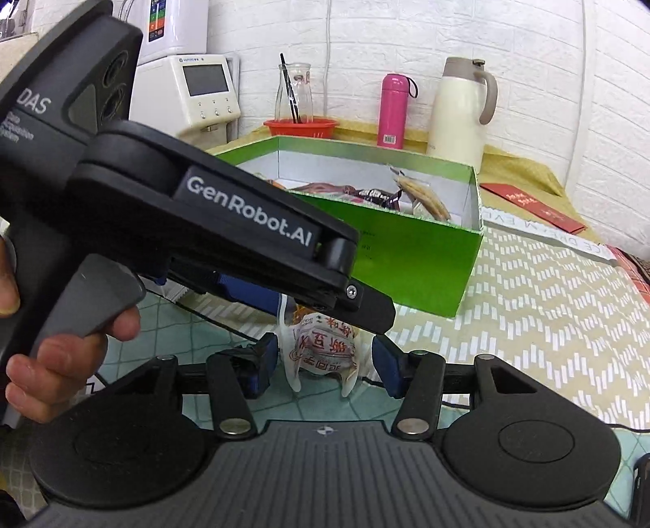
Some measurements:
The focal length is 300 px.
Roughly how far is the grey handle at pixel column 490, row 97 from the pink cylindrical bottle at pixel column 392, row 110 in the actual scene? 235 millimeters.
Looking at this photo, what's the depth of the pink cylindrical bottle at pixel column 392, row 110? 621 millimeters.
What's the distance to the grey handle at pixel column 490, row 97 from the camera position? 457 millimeters.
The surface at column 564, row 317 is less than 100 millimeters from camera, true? No.
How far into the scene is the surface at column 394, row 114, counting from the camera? 625 millimeters.
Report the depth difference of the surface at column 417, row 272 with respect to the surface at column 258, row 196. 127 millimeters.
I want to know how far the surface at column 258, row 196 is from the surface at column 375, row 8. 810 millimeters.
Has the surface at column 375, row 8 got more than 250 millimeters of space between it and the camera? Yes.
